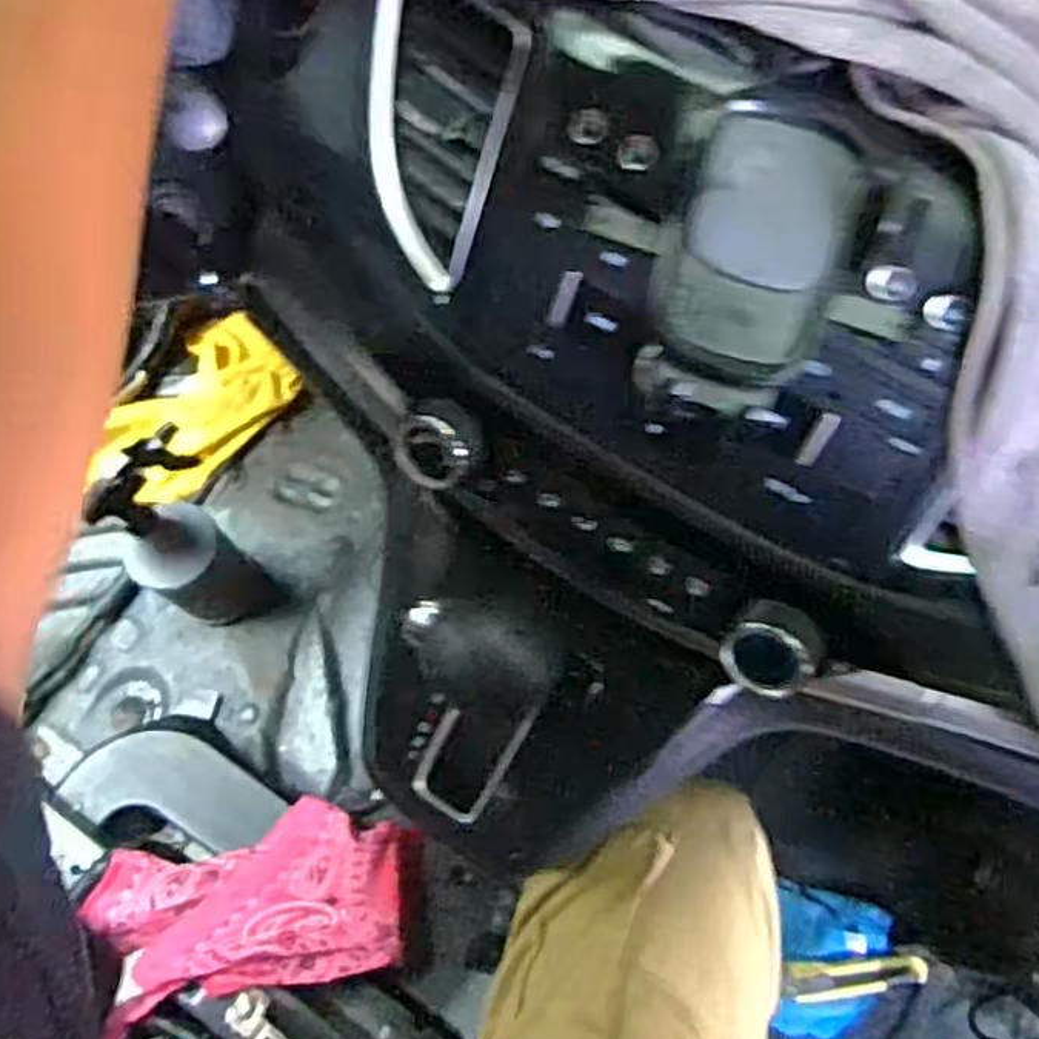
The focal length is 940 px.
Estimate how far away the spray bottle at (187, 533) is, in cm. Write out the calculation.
Edges: (128, 447), (245, 621)
Actual span across the line of sight ≈ 20.4 cm
Span in the image = √((245 - 128)² + (621 - 447)²) = 210 px
Depth = focal length · actual span / span in the image = 940 · 20.4 / 210 = 91.3 cm
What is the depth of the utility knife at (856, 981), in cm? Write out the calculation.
Edges: (783, 984), (929, 973)
Actual span across the line of sight ≈ 14.0 cm
Span in the image = √((929 - 783)² + (984 - 973)²) = 146 px
Depth = focal length · actual span / span in the image = 940 · 14.0 / 146 = 90.1 cm
